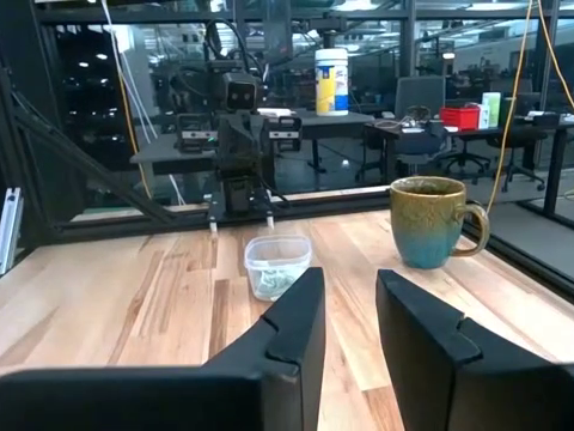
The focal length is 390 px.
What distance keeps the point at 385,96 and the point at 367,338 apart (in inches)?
137.17

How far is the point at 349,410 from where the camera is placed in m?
0.310

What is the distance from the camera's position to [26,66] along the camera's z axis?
2294 mm

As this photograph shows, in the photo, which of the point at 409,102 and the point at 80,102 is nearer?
the point at 409,102

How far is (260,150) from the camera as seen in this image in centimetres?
56.7

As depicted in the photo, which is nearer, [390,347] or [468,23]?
[390,347]

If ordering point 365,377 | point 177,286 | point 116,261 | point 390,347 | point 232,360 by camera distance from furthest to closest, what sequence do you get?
point 116,261 > point 177,286 > point 365,377 > point 390,347 > point 232,360

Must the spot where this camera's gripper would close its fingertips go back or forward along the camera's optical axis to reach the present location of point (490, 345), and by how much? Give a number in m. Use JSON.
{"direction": "back", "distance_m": 0.046}

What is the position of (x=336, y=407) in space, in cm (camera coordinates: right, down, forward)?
(4.1, 15.7, 31.4)

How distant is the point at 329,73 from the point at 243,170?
68.7 centimetres

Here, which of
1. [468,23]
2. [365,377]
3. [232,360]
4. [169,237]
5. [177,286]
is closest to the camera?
[232,360]

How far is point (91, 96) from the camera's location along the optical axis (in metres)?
3.555

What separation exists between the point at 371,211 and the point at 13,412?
0.775 metres

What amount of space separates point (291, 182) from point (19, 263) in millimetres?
3023

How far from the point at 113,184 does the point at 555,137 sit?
3.040m

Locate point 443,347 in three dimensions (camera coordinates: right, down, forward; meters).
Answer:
(0.026, 0.022, 0.062)

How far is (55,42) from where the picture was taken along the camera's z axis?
341.6 cm

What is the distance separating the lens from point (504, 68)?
3589 mm

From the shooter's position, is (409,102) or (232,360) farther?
(409,102)

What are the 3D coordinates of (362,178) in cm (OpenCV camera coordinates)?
(70.8, -33.7, 356.0)

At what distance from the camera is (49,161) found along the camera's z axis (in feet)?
2.460

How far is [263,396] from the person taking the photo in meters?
0.038

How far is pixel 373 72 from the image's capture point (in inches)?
138.04

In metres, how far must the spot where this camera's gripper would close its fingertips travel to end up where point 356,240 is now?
0.547

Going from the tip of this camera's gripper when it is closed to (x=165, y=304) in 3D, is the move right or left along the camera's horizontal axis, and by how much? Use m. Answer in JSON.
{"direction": "left", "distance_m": 0.167}

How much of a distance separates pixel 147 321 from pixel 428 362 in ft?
1.452

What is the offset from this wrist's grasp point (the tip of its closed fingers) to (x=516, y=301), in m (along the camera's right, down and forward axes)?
(0.250, 0.082, 0.327)
